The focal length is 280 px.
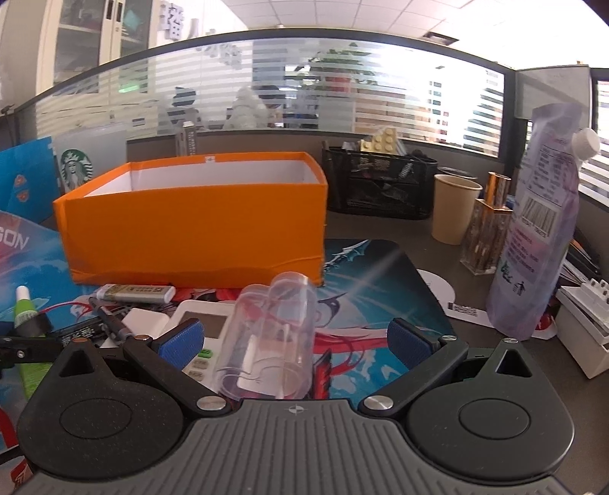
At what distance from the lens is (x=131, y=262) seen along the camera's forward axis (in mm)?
250

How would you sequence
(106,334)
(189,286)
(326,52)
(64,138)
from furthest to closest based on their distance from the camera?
(326,52)
(64,138)
(189,286)
(106,334)

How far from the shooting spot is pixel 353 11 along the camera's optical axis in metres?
2.913

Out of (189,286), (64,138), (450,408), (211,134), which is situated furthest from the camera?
(211,134)

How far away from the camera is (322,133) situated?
20.57 inches

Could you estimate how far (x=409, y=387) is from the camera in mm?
61

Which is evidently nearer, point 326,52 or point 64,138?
point 64,138

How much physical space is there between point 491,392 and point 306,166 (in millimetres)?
374

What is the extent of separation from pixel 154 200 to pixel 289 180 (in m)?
0.233

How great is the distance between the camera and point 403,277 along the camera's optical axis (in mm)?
297

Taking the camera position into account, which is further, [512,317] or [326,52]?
[326,52]

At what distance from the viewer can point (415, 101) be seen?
47.1cm

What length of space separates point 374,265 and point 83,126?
2.616 feet

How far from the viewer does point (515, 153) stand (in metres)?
0.455

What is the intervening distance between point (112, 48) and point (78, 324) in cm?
131.2

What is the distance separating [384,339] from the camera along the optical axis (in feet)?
0.704

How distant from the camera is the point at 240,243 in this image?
248 millimetres

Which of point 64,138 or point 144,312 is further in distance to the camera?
point 64,138

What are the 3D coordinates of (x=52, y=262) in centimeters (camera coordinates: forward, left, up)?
(30.5, 35.2, -1.4)

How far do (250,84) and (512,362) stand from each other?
1.941 feet

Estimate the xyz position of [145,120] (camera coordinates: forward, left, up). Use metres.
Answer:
(0.547, 0.346, 0.310)

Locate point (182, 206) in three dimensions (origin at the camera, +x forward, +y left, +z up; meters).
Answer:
(0.228, 0.095, 0.039)

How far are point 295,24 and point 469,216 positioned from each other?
16.192 feet
